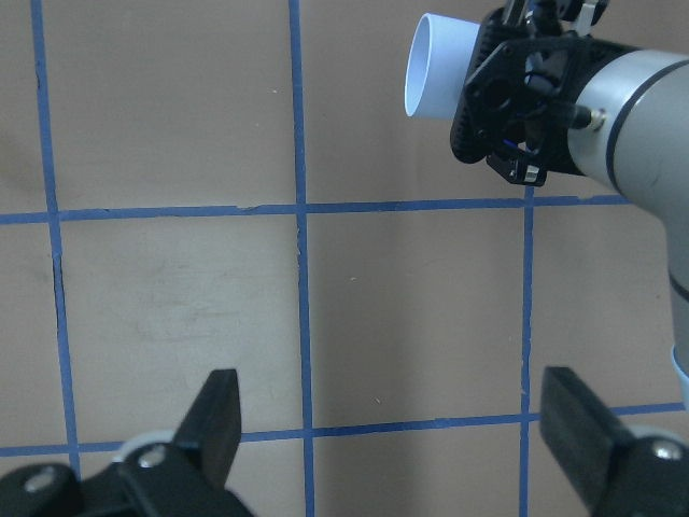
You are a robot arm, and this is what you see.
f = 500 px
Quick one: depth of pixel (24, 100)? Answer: 0.475 m
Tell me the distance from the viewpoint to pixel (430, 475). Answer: 0.559 m
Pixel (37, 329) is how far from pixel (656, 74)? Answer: 0.554 m
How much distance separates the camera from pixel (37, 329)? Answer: 0.501 m
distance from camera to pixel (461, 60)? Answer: 0.361 m
